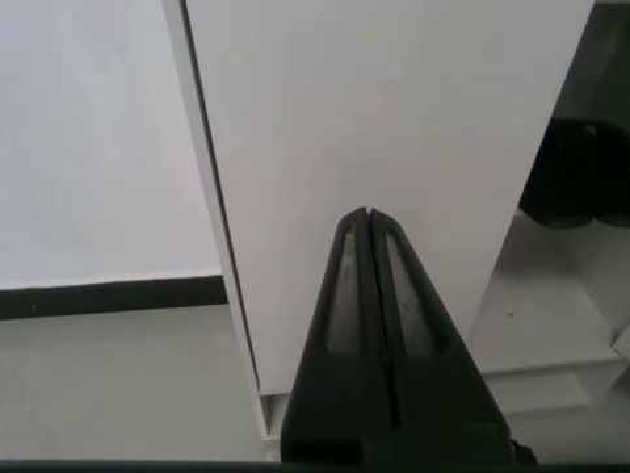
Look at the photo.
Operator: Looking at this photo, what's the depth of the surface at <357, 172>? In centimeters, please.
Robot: 29.3 centimeters
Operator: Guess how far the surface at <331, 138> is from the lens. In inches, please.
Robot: 10.8 inches
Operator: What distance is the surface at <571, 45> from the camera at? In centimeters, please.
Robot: 24.9 centimeters
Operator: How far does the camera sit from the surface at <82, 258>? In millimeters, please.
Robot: 681 millimeters
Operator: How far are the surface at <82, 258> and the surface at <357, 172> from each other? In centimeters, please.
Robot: 55.5 centimeters
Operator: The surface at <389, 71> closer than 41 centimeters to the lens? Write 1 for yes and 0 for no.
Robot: 1
